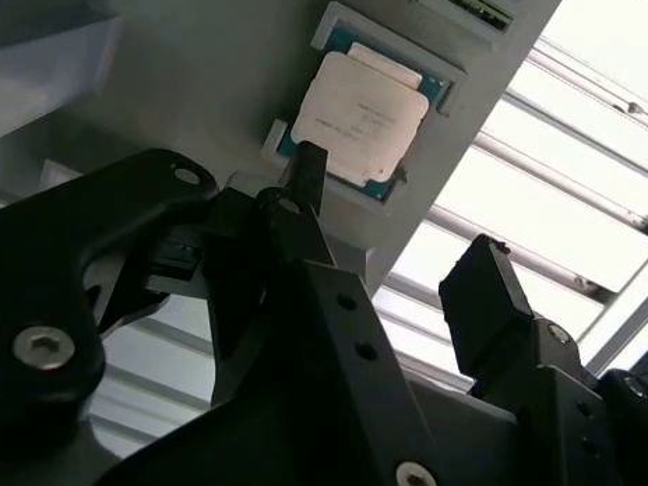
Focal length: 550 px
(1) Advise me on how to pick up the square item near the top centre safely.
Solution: Grip it gently by its edges.
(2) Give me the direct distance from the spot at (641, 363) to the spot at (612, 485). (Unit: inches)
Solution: 55.1
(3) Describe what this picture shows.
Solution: A black mechanical gripper is close to a computer processor resting in a grey holder, with bright white slatted panels behind.
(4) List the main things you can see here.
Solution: CPU, grey holder, black gripper, slatted white background
